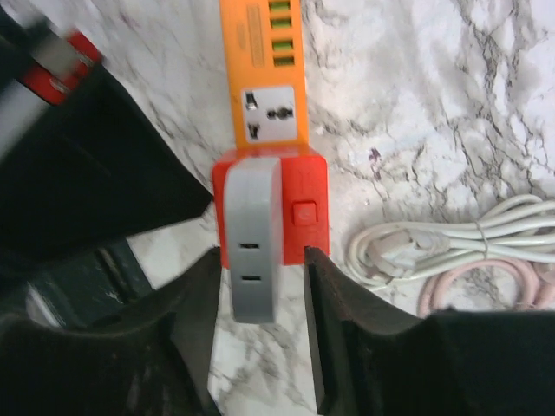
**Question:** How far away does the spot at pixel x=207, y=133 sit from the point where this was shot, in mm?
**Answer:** 254

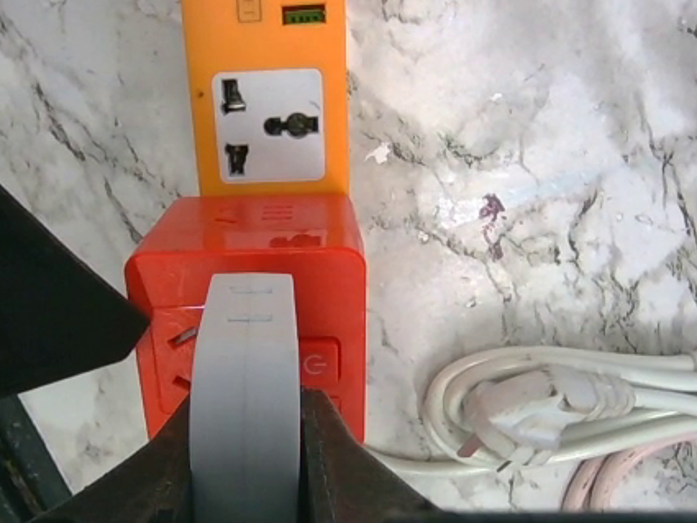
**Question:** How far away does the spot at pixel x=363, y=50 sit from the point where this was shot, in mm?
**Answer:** 228

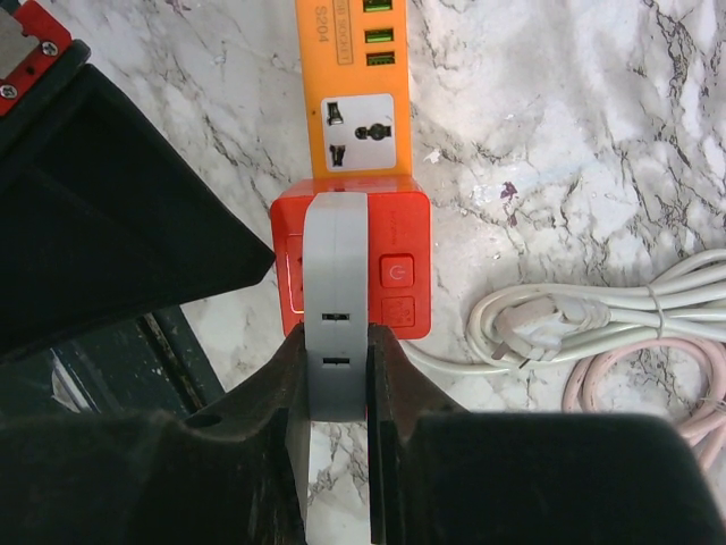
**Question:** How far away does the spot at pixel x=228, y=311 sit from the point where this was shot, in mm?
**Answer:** 277

